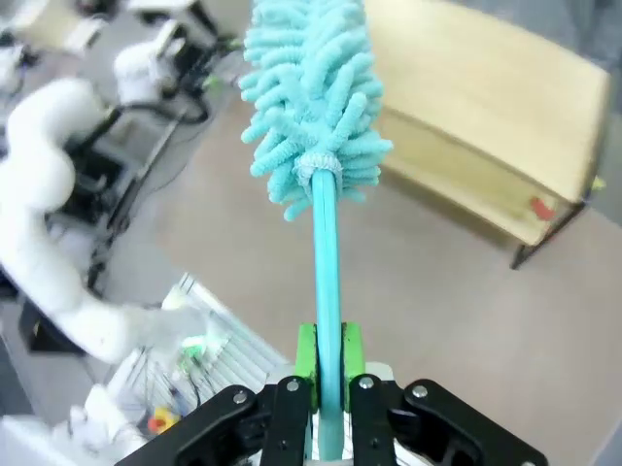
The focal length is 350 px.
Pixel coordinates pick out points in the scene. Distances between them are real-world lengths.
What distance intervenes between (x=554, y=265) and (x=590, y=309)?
11.8cm

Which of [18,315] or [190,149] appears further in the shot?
[18,315]

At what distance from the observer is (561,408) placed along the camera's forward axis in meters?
0.480

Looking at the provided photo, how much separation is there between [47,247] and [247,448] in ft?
1.903

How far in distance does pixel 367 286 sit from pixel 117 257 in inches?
81.19

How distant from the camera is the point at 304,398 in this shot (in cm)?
9.7

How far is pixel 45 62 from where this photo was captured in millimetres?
1619

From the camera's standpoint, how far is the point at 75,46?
1362 mm

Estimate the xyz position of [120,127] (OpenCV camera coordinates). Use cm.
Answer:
(-145.3, -86.5, 234.2)

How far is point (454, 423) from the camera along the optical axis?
3.23 inches

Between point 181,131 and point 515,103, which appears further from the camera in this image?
point 181,131

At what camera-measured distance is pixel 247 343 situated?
0.869 metres

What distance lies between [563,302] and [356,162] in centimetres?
60.8

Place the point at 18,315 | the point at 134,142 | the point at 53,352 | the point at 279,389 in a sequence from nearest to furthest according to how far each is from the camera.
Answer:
the point at 279,389 < the point at 53,352 < the point at 134,142 < the point at 18,315

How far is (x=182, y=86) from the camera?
0.677m

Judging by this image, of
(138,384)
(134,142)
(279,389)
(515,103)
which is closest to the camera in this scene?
(279,389)

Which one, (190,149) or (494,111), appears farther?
(190,149)

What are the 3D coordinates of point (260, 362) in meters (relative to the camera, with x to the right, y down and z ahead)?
(-0.123, 0.312, 0.847)

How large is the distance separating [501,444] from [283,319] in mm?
655

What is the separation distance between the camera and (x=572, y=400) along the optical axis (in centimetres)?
47.5

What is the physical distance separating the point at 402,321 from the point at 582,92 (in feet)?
1.604

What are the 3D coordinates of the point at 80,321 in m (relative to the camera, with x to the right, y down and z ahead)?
(-0.417, 0.150, 0.532)

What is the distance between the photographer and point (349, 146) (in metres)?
0.141
